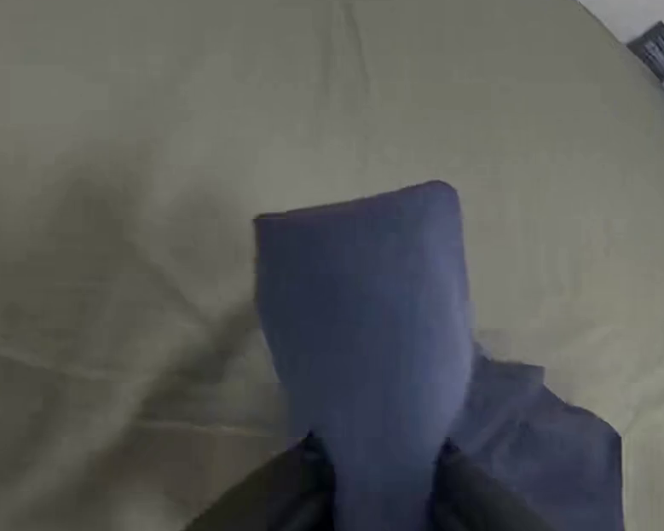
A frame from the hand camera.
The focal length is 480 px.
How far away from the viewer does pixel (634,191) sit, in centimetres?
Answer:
61.3 cm
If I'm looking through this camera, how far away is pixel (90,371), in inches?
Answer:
8.2 in
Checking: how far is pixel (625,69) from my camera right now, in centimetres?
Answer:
88.8 cm
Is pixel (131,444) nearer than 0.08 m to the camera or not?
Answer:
No
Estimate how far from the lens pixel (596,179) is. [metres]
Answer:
0.550 m
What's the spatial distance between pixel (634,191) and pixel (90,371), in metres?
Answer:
0.706 m
